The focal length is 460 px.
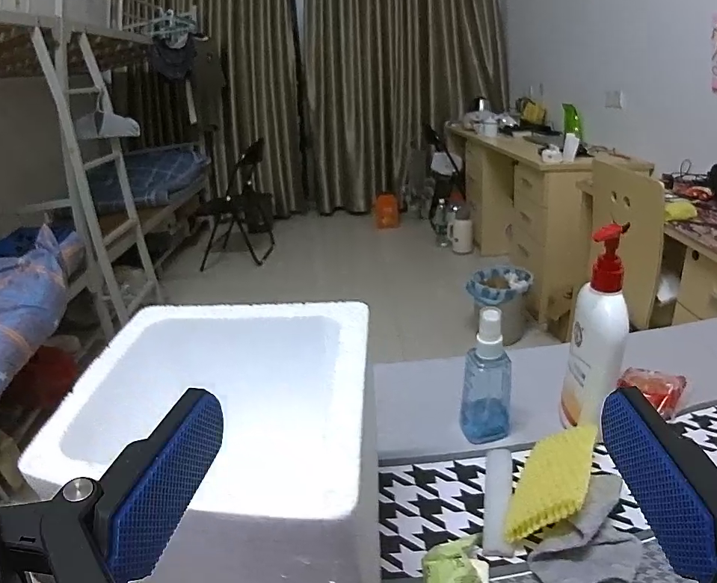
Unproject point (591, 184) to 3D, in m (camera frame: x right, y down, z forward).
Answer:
(0.750, -0.342, 1.329)

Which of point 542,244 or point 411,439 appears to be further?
point 542,244

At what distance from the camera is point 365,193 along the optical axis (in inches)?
148.85

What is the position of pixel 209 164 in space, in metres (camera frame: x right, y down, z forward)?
(-1.259, -1.027, 3.604)

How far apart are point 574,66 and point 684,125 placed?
3.546 feet

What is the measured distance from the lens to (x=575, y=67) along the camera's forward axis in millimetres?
2254

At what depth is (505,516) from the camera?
31.0 cm

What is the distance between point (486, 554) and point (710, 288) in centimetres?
89.3

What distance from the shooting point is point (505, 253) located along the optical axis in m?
2.751

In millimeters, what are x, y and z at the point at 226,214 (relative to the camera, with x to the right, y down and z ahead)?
(-991, -556, 3319)

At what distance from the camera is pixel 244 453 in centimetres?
36.1

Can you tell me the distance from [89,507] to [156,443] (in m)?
0.023

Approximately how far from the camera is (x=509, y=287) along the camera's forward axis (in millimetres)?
1769

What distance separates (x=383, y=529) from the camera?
0.325 m

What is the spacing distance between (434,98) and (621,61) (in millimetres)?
1922

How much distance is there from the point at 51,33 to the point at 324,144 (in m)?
2.527

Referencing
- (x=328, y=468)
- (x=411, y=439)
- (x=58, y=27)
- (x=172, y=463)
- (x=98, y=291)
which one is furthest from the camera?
(x=98, y=291)

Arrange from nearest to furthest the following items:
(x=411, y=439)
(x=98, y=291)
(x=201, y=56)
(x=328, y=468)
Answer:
(x=328, y=468)
(x=411, y=439)
(x=98, y=291)
(x=201, y=56)

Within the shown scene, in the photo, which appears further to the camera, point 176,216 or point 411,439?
point 176,216

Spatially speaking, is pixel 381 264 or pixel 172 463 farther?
pixel 381 264

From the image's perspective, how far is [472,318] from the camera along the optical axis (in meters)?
2.128

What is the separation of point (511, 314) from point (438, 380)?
1.420 metres

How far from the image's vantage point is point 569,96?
2.414 metres
